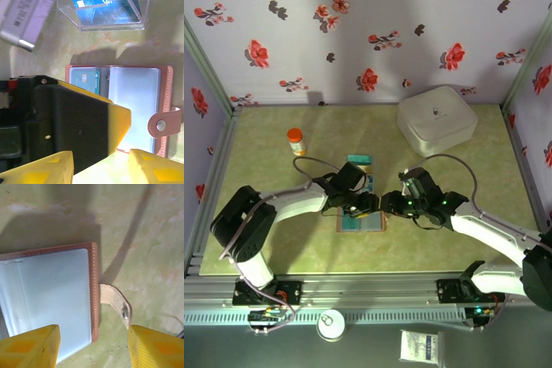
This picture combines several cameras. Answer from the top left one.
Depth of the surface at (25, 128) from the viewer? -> 106 mm from the camera.
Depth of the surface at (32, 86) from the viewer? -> 122 mm from the camera.
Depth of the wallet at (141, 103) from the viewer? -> 185 mm from the camera.
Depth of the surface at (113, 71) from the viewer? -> 208 mm from the camera.
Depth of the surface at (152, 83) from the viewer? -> 178 mm from the camera.
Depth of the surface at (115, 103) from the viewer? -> 206 mm from the camera.
